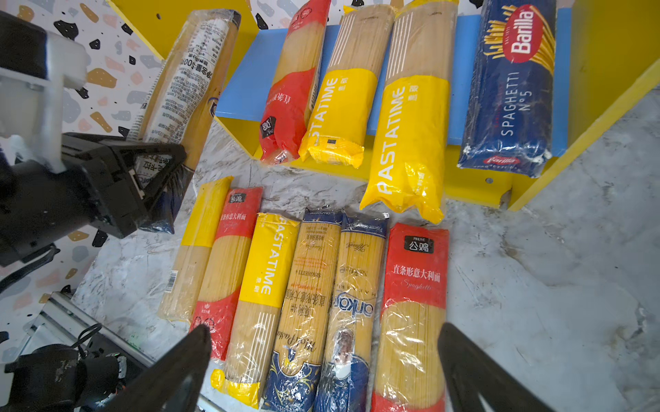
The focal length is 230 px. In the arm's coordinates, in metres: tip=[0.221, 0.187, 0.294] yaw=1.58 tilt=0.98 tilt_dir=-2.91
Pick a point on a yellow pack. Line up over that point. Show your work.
Yellow pack: at (406, 175)
Where the gripper would land: (381, 332)
Error right in the image ≈ 0.054 m
Error up in the image ≈ 0.128 m
Image right, in the arm's axes = (cos(yaw), sin(yaw)) = (cos(1.58), sin(1.58)) = (-0.009, 1.000)
Image up, in the arm's axes = (-sin(yaw), cos(yaw)) = (-1.000, -0.009)
Move = error right * image right + error up * image up = 0.054 * (-0.009, 1.000) + 0.128 * (-1.000, -0.009) = (-0.128, 0.053) m
New position = tip + move = (0.221, 0.187) + (-0.128, 0.053) = (0.093, 0.240) m
Distance to move = sqrt((-0.128)^2 + 0.053^2) = 0.139 m
Lined up already (within 0.02 m)? 0.139 >= 0.02, so no
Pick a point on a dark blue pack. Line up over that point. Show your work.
Dark blue pack: at (507, 138)
Where the gripper would land: (381, 332)
Error right in the image ≈ 0.140 m
Error up in the image ≈ 0.141 m
Image right, in the arm's axes = (cos(yaw), sin(yaw)) = (cos(1.58), sin(1.58)) = (-0.009, 1.000)
Image up, in the arm's axes = (-sin(yaw), cos(yaw)) = (-1.000, -0.009)
Move = error right * image right + error up * image up = 0.140 * (-0.009, 1.000) + 0.141 * (-1.000, -0.009) = (-0.142, 0.139) m
New position = tip + move = (0.221, 0.187) + (-0.142, 0.139) = (0.079, 0.326) m
Distance to move = sqrt((-0.142)^2 + 0.139^2) = 0.199 m
Lined up already (within 0.02 m)? 0.199 >= 0.02, so no
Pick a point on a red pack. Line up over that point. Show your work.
Red pack: at (292, 95)
Where the gripper would land: (381, 332)
Error right in the image ≈ -0.068 m
Error up in the image ≈ 0.262 m
Image right, in the arm's axes = (cos(yaw), sin(yaw)) = (cos(1.58), sin(1.58)) = (-0.009, 1.000)
Image up, in the arm's axes = (-sin(yaw), cos(yaw)) = (-1.000, -0.009)
Move = error right * image right + error up * image up = -0.068 * (-0.009, 1.000) + 0.262 * (-1.000, -0.009) = (-0.261, -0.070) m
New position = tip + move = (0.221, 0.187) + (-0.261, -0.070) = (-0.040, 0.117) m
Distance to move = sqrt((-0.261)^2 + (-0.070)^2) = 0.270 m
Lined up already (within 0.02 m)? 0.270 >= 0.02, so no
